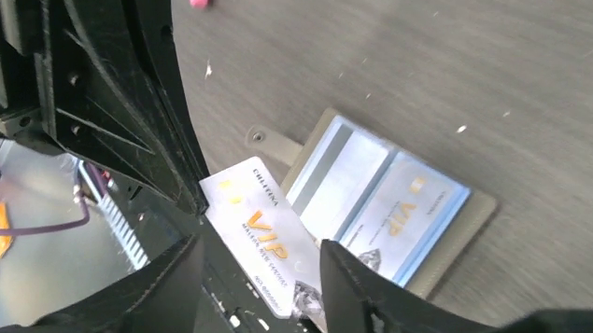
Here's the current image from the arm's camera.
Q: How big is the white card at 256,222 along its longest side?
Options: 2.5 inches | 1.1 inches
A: 2.5 inches
